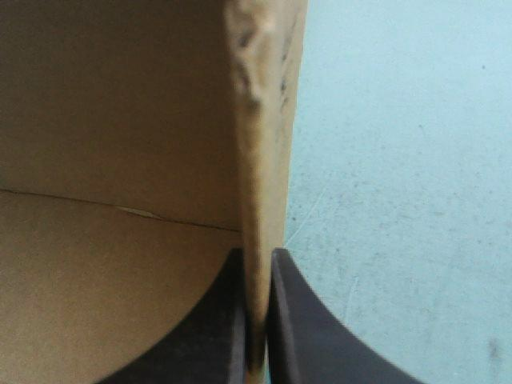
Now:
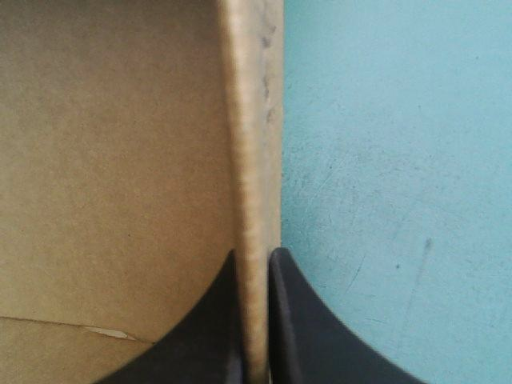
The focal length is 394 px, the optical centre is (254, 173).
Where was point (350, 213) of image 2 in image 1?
[337, 298]
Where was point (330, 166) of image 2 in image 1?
[292, 217]
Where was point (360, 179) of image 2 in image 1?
[347, 236]
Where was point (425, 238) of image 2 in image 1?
[486, 341]
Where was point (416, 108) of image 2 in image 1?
[415, 128]
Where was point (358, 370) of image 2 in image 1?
on the gripper
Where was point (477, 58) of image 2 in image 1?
[481, 67]
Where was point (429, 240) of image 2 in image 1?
[494, 343]
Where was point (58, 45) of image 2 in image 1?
out of view
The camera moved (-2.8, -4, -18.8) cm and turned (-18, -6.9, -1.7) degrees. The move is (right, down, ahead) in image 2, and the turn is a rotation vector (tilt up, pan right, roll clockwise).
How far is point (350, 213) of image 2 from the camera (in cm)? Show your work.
In image 1: (337, 298)
Lens distortion: small
With the camera's turn undone = (337, 298) rotated by (18, 6.9, 1.7) degrees = (381, 175)
Shift in y = 175 - 213 = -38 px
Pixels from centre = 175 - 173 = 2 px
Depth = (focal length * move down - pixels from centre * move ahead) / shift = (394 * (-4) - 2 * (-18.8)) / (-38) = (-1576 - (-37.6)) / (-38) = -1538.4 / (-38) = 40.5 cm
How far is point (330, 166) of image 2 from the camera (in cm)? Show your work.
In image 1: (292, 217)
Lens distortion: small
With the camera's turn undone = (292, 217) rotated by (18, 6.9, 1.7) degrees = (342, 93)
Shift in y = 93 - 166 = -73 px
Pixels from centre = 93 - 173 = -80 px
Depth = (focal length * move down - pixels from centre * move ahead) / shift = (394 * (-4) - (-80) * (-18.8)) / (-73) = (-1576 - 1504) / (-73) = -3080 / (-73) = 42.2 cm
